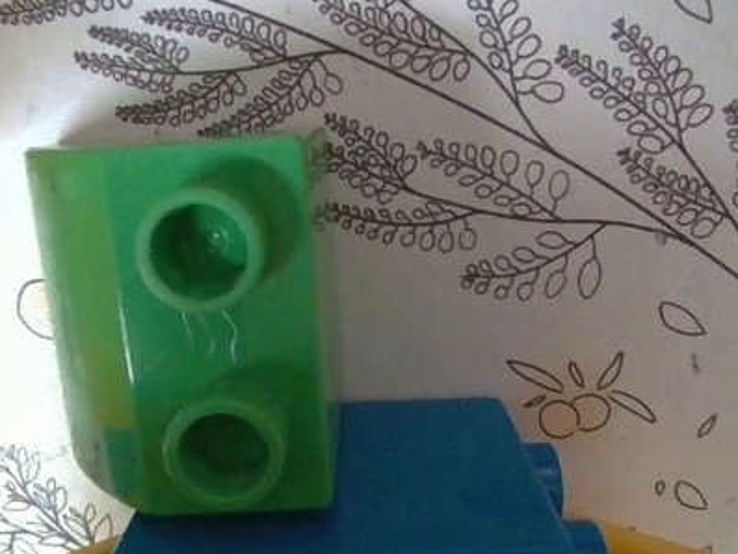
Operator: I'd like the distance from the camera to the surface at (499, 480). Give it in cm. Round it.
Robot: 7 centimetres
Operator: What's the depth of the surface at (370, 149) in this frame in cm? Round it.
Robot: 8 centimetres
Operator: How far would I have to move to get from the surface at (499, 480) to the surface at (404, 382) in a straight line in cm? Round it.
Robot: 2 centimetres
